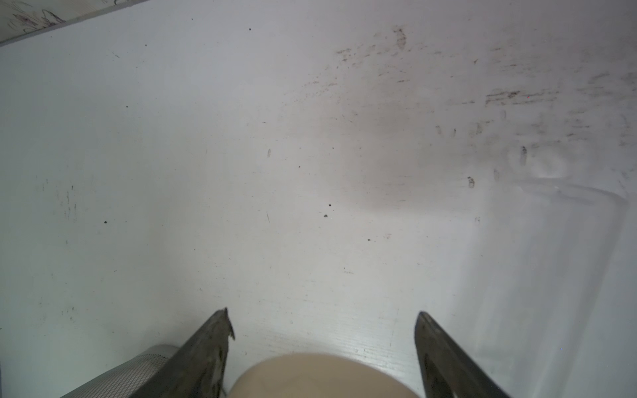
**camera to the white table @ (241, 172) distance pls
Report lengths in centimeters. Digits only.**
24

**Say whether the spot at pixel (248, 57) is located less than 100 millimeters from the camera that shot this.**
no

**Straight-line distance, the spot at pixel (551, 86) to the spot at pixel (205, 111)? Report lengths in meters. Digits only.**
0.32

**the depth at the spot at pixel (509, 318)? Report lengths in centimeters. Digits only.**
17

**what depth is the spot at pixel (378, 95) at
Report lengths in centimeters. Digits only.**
20

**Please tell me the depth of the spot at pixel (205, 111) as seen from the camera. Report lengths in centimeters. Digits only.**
26

